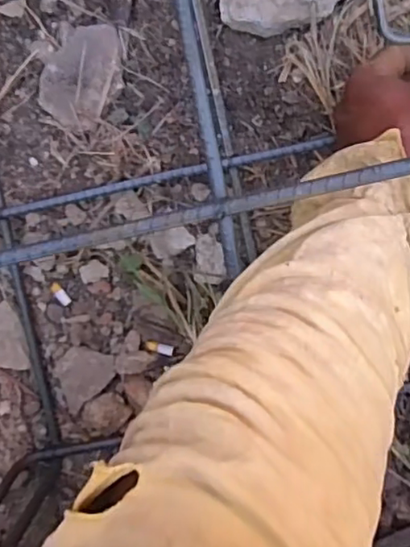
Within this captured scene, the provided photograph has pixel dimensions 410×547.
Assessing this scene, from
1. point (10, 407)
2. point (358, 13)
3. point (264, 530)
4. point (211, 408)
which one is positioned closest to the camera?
point (264, 530)

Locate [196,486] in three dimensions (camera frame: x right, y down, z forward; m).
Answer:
(-0.003, 0.065, 0.200)

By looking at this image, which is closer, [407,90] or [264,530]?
[264,530]

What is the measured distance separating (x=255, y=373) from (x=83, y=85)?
32.6 centimetres

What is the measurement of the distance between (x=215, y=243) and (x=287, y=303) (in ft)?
0.78

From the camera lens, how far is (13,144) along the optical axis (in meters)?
0.49

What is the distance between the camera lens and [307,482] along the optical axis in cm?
21.8

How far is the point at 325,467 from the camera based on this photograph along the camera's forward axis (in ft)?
0.75

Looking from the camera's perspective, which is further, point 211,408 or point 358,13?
point 358,13

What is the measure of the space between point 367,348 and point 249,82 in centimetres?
27.8

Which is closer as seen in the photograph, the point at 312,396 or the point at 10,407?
the point at 312,396

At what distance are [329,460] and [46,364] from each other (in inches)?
13.48

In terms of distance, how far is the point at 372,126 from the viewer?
0.38 metres

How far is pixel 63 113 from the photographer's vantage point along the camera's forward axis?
0.47 metres

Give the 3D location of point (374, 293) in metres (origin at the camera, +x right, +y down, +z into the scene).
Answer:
(0.079, 0.007, 0.284)

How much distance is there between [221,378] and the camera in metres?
0.23

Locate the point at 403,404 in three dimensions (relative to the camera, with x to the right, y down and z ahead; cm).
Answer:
(16.1, 10.1, 51.5)

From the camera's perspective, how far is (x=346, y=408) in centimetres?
24.7

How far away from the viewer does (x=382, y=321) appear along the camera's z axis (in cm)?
28.2

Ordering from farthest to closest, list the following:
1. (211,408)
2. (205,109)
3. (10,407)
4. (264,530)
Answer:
1. (10,407)
2. (205,109)
3. (211,408)
4. (264,530)

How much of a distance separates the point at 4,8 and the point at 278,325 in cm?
38.5

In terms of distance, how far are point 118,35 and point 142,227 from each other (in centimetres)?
24.4

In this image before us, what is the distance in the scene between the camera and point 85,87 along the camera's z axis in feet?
1.53
